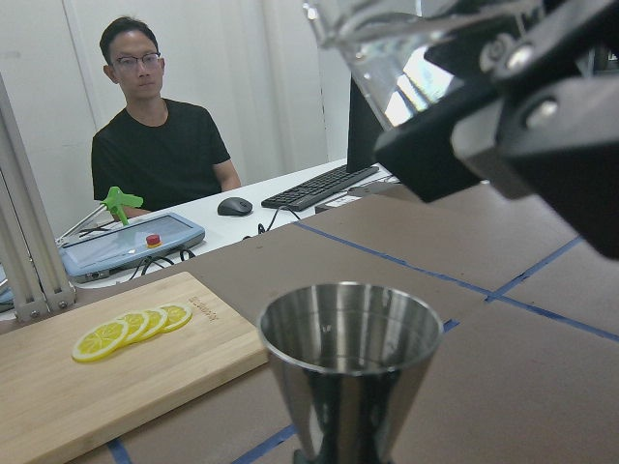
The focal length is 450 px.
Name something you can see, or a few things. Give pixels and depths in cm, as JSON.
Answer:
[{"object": "operator", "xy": [154, 146], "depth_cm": 158.9}]

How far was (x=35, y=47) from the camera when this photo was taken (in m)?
2.098

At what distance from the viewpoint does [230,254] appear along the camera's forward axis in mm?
703

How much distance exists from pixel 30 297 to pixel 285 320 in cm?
54.3

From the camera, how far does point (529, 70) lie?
73 millimetres

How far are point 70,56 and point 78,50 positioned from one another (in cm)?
5.2

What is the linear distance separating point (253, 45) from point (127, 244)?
184.4 cm

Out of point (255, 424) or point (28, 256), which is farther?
point (28, 256)

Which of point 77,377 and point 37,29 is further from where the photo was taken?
point 37,29

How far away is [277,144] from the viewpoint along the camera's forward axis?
2713 mm

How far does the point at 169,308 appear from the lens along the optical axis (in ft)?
1.693

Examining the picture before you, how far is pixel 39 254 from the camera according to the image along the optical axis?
55.1 cm

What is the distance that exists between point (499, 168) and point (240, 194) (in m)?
1.374

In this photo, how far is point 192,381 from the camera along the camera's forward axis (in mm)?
398

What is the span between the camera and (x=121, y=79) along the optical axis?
1.497 metres

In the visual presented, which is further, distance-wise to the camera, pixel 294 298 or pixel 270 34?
pixel 270 34

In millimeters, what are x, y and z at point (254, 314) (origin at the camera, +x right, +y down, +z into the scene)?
(-65, 94, 525)

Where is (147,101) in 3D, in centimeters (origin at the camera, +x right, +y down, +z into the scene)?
(-56.4, -46.0, 155.9)
